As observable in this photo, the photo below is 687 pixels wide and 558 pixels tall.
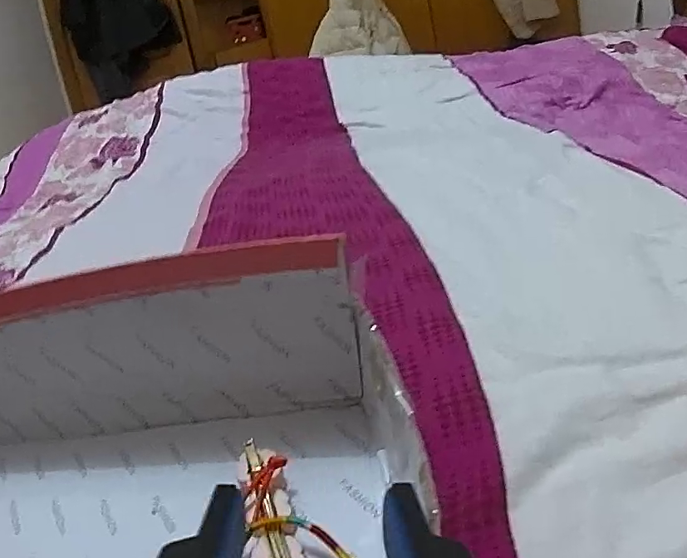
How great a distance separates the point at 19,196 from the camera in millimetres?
918

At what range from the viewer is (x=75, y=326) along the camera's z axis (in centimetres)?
20.0

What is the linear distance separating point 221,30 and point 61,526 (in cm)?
298.0

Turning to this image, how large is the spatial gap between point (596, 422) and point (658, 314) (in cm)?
10.4

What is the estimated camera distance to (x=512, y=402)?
0.666 ft

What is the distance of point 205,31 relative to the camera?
8.720ft

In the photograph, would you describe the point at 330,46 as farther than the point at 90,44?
No

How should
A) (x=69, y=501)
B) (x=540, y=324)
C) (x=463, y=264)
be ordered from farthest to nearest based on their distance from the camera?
1. (x=463, y=264)
2. (x=540, y=324)
3. (x=69, y=501)

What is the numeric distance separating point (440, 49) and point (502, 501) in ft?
8.332

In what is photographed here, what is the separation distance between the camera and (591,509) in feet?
0.486

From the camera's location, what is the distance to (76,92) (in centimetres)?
280.8

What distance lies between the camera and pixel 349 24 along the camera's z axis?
7.104ft

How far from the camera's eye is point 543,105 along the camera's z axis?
2.832 ft

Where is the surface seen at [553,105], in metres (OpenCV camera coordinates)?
(0.392, -0.338, 0.867)

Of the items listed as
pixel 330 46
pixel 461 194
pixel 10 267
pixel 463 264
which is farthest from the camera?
pixel 330 46

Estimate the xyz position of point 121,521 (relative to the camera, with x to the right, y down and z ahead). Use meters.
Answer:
(-0.090, 0.096, 0.175)

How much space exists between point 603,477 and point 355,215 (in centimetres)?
31.8

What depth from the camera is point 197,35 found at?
2.667 metres

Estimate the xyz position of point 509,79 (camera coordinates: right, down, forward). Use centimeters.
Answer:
(34.5, -42.7, 97.2)

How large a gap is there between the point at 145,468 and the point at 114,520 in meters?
0.031

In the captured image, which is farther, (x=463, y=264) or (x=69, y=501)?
(x=463, y=264)

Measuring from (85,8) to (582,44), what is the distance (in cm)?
267.9

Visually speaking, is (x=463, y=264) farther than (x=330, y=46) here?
No
